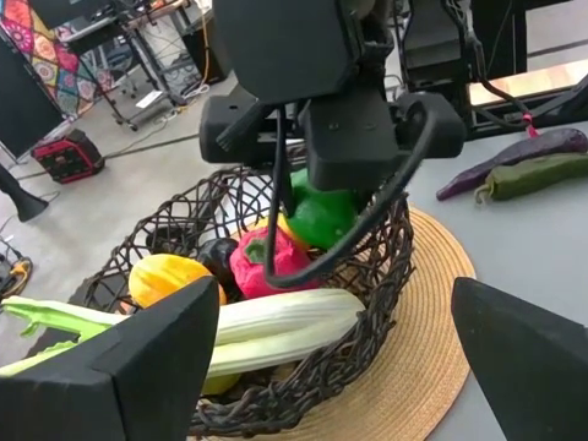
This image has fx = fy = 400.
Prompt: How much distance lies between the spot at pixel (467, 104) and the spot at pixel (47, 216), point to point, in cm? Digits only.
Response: 341.5

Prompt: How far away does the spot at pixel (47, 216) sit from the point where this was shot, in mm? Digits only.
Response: 3143

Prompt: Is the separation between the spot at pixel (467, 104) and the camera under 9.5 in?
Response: No

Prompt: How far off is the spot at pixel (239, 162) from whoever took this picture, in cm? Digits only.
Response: 27.4

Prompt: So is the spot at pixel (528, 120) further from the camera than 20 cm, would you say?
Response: Yes

